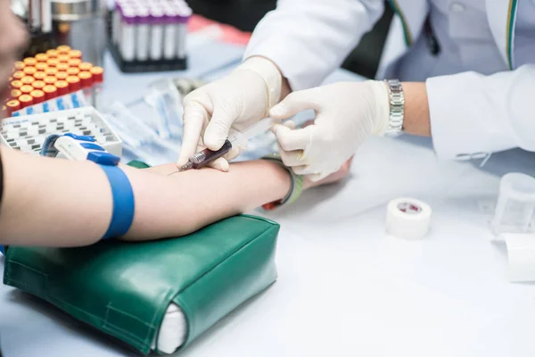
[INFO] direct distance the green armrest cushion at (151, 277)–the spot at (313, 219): 27.5 cm
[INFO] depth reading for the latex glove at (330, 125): 106.9 cm
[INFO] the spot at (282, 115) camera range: 107.7 cm
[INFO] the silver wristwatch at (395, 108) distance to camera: 113.0 cm
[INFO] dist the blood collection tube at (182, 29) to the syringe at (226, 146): 36.6 cm
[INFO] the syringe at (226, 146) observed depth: 104.4 cm
